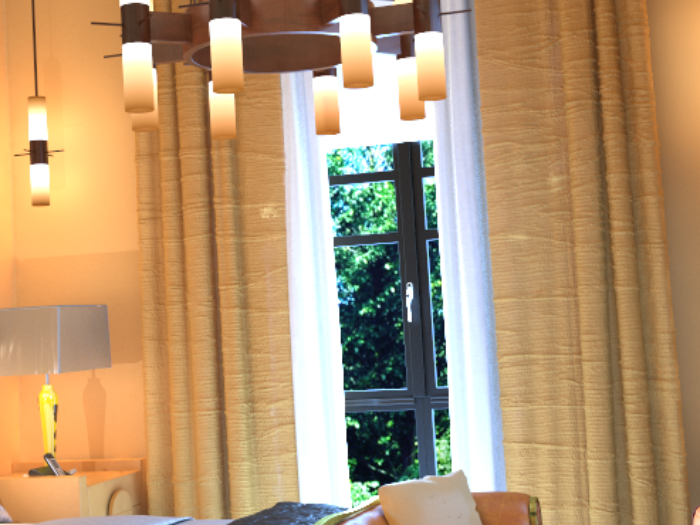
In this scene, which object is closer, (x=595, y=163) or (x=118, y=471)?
(x=595, y=163)

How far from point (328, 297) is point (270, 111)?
902 mm

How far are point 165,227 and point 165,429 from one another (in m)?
0.94

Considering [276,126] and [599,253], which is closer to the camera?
[599,253]

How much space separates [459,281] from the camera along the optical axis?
5.63 meters

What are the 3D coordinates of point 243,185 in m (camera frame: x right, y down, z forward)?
(-0.50, -0.36, 5.84)

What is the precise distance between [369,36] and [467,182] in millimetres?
2096

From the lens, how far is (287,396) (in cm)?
577

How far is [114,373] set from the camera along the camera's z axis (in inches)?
243

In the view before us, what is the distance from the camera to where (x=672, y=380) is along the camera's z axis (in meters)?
5.24

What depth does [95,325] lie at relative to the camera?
5816 mm

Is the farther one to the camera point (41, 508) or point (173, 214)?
point (173, 214)

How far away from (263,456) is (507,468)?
112cm

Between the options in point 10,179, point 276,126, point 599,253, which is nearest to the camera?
point 599,253

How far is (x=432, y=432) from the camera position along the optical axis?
19.7 feet

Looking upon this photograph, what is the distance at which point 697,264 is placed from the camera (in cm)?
542

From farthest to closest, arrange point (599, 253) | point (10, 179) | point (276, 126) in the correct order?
point (10, 179) → point (276, 126) → point (599, 253)

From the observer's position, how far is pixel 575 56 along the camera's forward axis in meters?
5.37

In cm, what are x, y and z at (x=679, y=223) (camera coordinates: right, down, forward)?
(142, -17, 545)

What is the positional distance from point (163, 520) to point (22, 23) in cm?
284

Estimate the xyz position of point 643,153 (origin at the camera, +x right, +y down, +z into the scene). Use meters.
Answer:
(1.24, -0.46, 5.31)

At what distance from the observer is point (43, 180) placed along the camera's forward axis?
6.05m

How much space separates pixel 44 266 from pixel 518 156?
245cm
